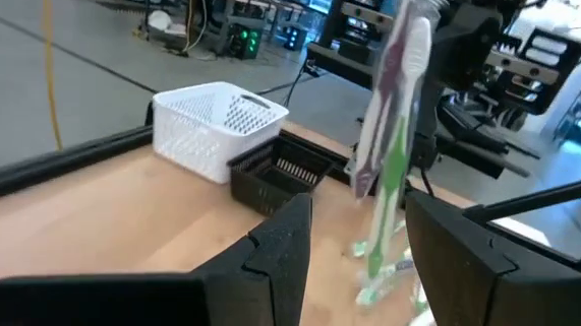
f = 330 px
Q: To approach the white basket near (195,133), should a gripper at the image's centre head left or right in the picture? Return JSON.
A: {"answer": "left"}
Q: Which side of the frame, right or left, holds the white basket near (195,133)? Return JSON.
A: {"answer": "left"}
